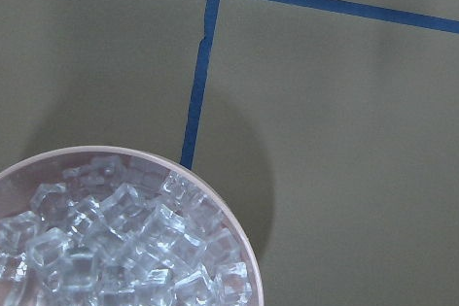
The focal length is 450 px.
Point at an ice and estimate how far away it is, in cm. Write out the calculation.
Location: (17, 228)
Edge pixels: (13, 216), (23, 251)
Span in pixels = √((23 - 13)² + (251 - 216)²) = 36 px
Actual span ≈ 2.5 cm
Depth = focal length · actual span / span in pixels = 450 · 2.5 / 36 = 31.2 cm
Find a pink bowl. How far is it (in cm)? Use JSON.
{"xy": [4, 196], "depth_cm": 28.9}
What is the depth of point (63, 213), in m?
0.32
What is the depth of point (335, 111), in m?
0.37
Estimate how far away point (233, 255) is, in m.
0.32
